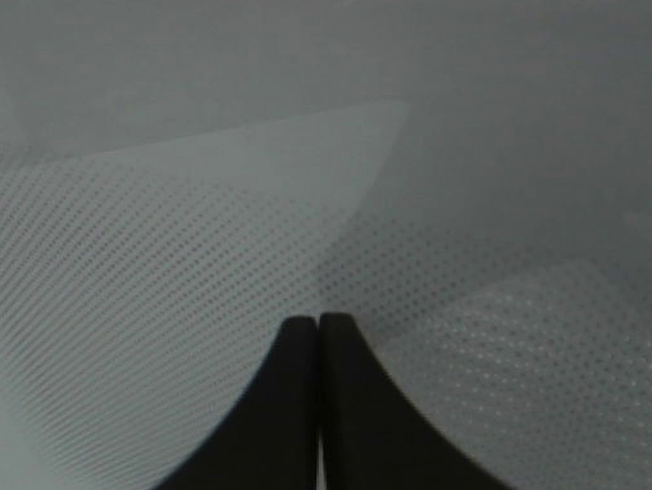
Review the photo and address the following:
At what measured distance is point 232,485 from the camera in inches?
2.73

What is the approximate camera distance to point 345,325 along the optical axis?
113 millimetres

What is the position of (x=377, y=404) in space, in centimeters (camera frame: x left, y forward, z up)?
(-0.7, 8.7, -2.2)

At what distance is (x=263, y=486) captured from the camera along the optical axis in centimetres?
6.9

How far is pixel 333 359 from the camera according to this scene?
9.9 centimetres

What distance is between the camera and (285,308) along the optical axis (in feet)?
0.494

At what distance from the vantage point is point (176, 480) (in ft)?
0.229

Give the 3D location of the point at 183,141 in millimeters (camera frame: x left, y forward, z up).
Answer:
(32, 140, 23)

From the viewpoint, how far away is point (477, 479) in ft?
0.231

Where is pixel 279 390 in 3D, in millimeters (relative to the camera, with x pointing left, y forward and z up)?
(7, 91, -21)

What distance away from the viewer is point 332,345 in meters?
0.104

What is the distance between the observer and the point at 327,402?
96 millimetres
